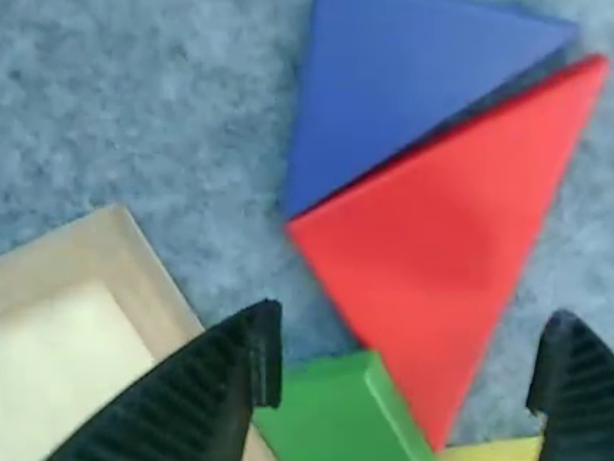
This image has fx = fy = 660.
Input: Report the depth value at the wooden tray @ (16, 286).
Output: 14.1 cm
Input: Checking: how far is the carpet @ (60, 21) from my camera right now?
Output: 12.6 cm
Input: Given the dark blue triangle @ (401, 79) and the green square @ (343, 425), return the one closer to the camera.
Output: the dark blue triangle
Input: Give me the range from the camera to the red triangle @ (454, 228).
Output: 12.9 cm
